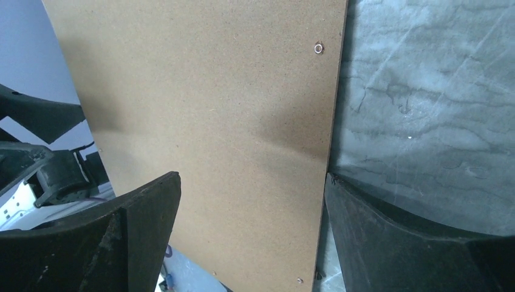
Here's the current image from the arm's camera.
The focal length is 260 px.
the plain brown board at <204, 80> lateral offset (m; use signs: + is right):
-0.034
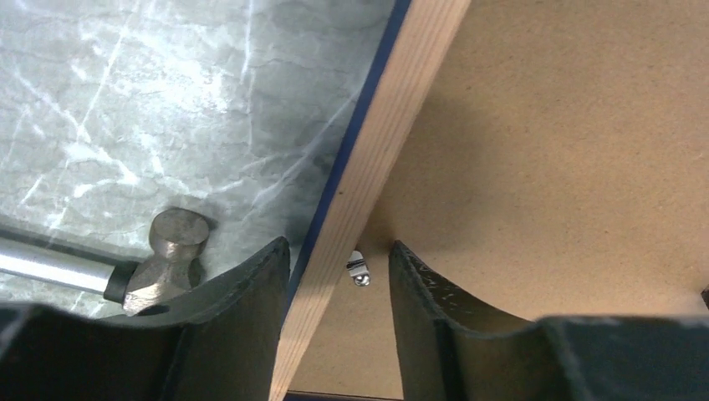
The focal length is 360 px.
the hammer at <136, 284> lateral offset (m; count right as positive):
-0.078
